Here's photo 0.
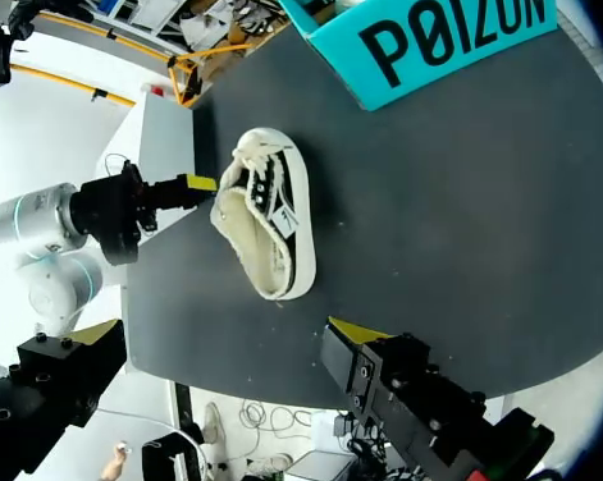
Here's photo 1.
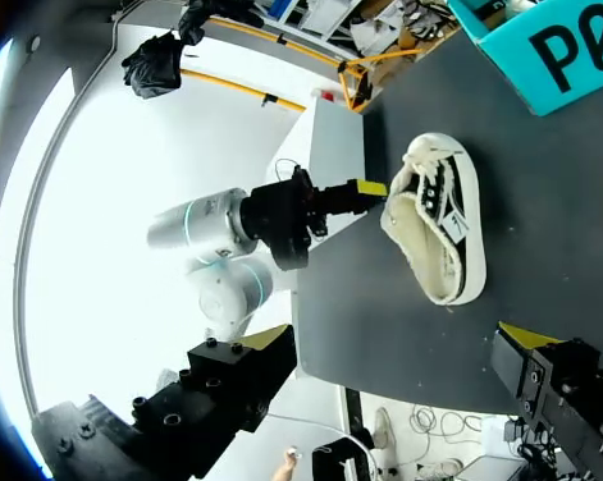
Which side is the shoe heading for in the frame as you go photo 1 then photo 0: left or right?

Left.

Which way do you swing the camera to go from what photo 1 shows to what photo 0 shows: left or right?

Right.

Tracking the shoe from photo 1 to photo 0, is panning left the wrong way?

No.

